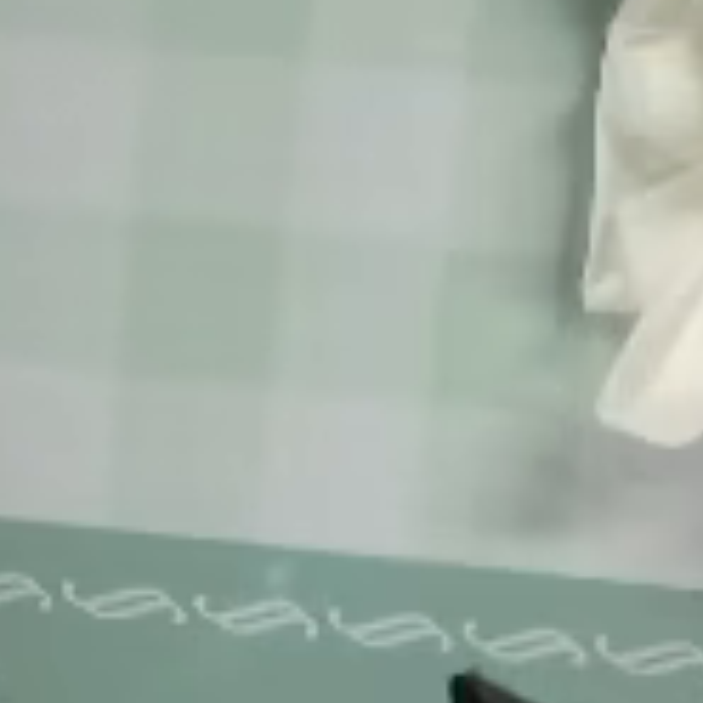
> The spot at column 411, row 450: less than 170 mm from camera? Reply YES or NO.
NO
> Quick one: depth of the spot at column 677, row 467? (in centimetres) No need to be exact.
36
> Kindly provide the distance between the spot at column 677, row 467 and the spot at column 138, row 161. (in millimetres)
166
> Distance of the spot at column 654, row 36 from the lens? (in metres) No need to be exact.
0.35
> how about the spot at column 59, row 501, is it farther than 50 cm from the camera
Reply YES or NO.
NO
